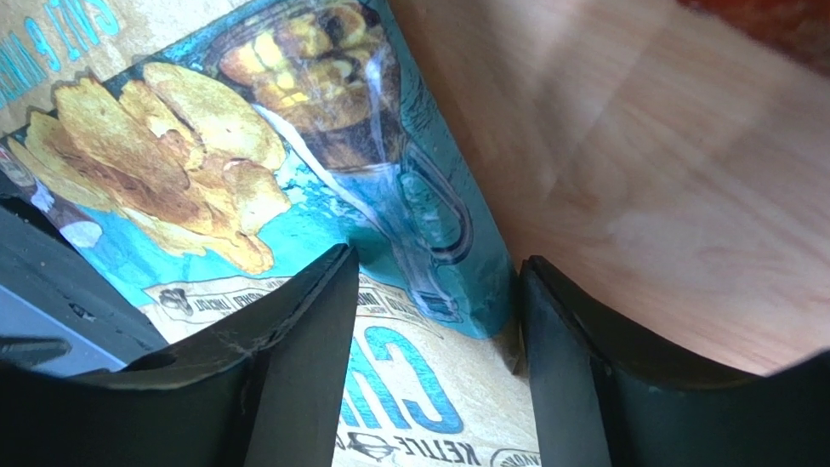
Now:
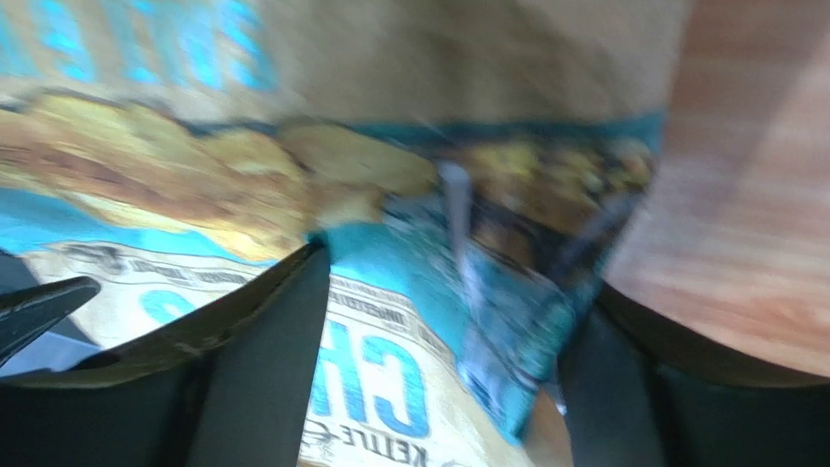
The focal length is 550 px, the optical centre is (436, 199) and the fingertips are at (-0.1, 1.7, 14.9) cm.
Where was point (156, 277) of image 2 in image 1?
[213, 314]
